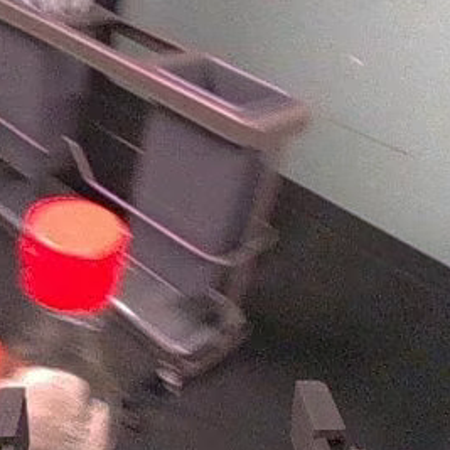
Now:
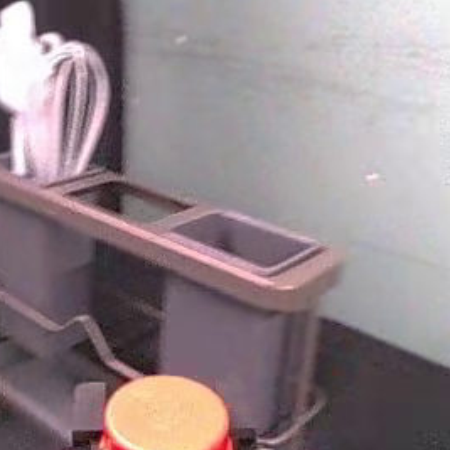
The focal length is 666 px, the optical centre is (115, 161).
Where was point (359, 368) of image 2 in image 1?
[311, 224]
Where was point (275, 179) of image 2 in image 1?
[263, 51]
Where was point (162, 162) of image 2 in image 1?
[155, 22]
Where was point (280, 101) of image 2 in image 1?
out of view
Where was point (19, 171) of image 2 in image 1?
out of view
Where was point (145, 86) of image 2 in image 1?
out of view
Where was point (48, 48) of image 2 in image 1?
out of view
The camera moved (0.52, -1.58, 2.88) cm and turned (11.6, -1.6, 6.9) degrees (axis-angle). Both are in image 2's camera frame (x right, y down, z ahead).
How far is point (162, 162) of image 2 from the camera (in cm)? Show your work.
Match in image 1: (155, 22)
Lens distortion: small
Corrected for the turn = (155, 22) rotated by (-11.6, 1.6, -6.9) degrees = (164, 154)
Shift in y = 154 - 162 = -8 px, too small to triangulate
Depth by eye: about 107.0 cm
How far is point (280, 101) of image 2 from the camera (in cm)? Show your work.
Match in image 1: out of view, so can't triangulate
Depth by eye: about 90.0 cm
